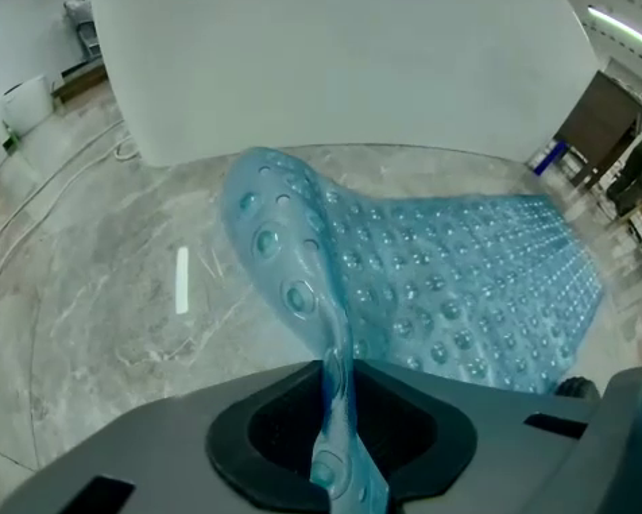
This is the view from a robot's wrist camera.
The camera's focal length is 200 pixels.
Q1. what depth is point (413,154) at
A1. 17.8 inches.

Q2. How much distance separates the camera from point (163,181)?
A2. 12.3 inches.

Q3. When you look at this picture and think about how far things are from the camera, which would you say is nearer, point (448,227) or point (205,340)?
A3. Point (205,340).

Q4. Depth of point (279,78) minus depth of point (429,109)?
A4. -4.1 inches.

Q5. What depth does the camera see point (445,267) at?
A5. 10.4 inches.

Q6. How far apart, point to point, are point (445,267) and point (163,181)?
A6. 19.6 inches.

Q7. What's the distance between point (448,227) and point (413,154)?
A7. 9.7 inches.

